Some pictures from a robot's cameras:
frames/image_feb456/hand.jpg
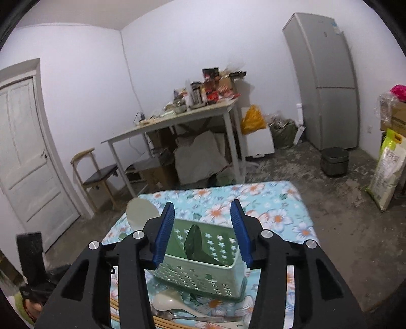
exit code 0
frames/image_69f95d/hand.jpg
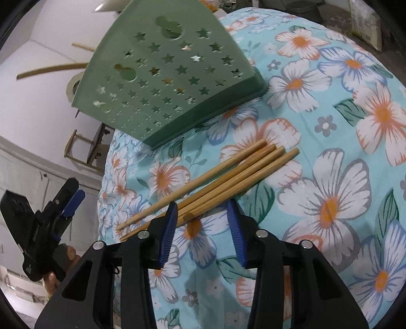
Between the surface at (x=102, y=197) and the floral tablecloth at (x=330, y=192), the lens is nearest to the floral tablecloth at (x=330, y=192).
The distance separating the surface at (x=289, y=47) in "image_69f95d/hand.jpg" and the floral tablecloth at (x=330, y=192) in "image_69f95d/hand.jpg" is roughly 0.16 m.
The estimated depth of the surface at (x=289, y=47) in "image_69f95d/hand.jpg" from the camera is 0.11 m.
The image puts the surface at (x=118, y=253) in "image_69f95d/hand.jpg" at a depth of 0.06 m.
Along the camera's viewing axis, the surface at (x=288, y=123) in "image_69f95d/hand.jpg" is 0.11 m out.
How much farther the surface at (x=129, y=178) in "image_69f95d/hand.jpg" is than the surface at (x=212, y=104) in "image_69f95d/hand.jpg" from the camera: 0.05 m.
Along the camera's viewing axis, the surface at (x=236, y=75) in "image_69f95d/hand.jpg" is 0.12 m out.
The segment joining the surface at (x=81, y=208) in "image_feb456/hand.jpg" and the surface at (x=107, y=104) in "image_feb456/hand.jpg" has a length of 1.47 m.
